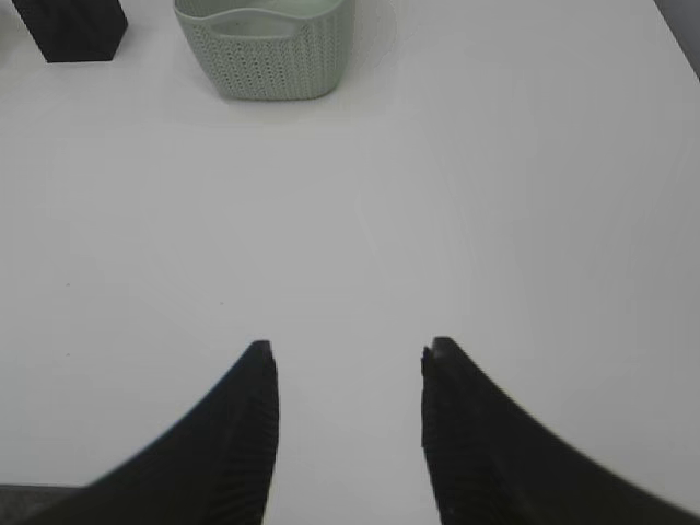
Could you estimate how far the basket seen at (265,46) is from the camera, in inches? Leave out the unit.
18
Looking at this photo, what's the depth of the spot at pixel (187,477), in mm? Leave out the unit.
69
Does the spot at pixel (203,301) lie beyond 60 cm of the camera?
no
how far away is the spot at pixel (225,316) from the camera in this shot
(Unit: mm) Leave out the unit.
376
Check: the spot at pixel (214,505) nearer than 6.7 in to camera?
yes
